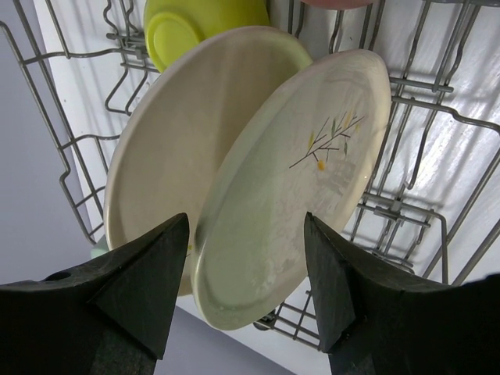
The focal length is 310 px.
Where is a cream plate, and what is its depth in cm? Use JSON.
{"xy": [302, 158], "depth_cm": 18.3}
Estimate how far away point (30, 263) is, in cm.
53.8
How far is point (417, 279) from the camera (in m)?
0.08
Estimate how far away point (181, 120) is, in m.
0.17
